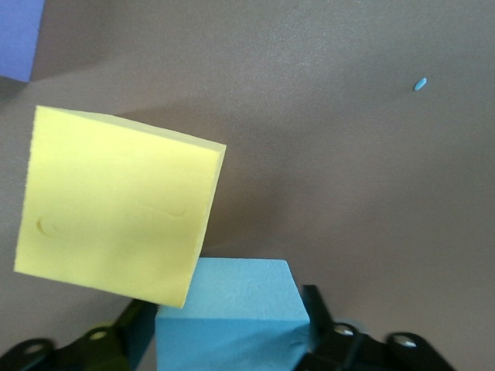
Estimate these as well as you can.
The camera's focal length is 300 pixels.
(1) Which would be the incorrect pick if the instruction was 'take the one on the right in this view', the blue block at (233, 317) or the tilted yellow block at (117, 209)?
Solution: the tilted yellow block
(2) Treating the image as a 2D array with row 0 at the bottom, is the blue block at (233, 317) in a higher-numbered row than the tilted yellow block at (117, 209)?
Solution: no
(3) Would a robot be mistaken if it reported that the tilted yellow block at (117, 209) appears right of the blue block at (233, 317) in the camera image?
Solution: yes
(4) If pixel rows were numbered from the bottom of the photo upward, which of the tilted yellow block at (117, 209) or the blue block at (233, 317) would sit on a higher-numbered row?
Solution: the tilted yellow block
